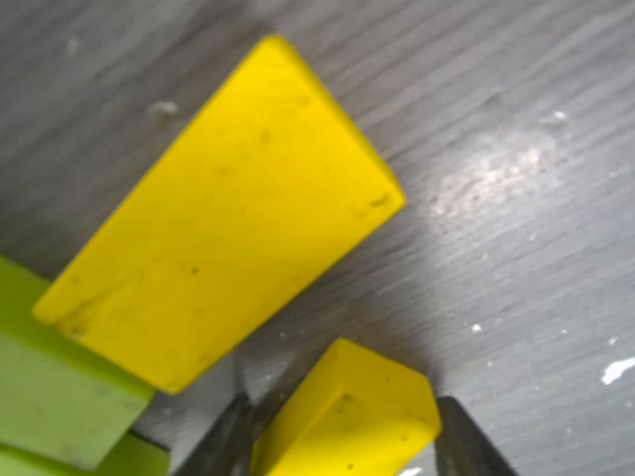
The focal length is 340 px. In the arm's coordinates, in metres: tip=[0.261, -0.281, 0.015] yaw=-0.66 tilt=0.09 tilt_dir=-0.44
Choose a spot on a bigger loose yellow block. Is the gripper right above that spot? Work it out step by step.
Bigger loose yellow block: pixel (225, 218)
Spot straight below the gripper: (337, 420)
Error right in the picture ≈ -0.018 m
Error up in the picture ≈ 0.066 m
Picture right, in the arm's axes = (cos(yaw), sin(yaw)) = (cos(-0.66), sin(-0.66)) = (0.790, -0.613)
Picture up, in the arm's axes = (-sin(yaw), cos(yaw)) = (0.613, 0.790)
Move = error right × picture right + error up × picture up = -0.018 × (0.790, -0.613) + 0.066 × (0.613, 0.790) = (0.026, 0.063) m
New position = tip + move = (0.261, -0.281) + (0.026, 0.063) = (0.287, -0.218) m
Length of the move = √(0.026² + 0.063²) = 0.068 m
Lined up (within 0.02 m)? 0.068 ≥ 0.02, so no
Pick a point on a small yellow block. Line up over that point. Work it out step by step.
Small yellow block: pixel (342, 441)
Spot straight below the gripper: (337, 420)
Error right in the picture ≈ 0.000 m
Error up in the picture ≈ 0.013 m, after correcting for the viewing angle (in raw pixels, the point is below the landing spot)
Picture right, in the arm's axes = (cos(yaw), sin(yaw)) = (cos(-0.66), sin(-0.66)) = (0.790, -0.613)
Picture up, in the arm's axes = (-sin(yaw), cos(yaw)) = (0.613, 0.790)
Move = error right × picture right + error up × picture up = 0.000 × (0.790, -0.613) + 0.013 × (0.613, 0.790) = (0.008, 0.010) m
New position = tip + move = (0.261, -0.281) + (0.008, 0.010) = (0.269, -0.271) m
Length of the move = √(0.008² + 0.010²) = 0.013 m
Lined up before moving (within 0.02 m)? 0.013 < 0.02, so yes
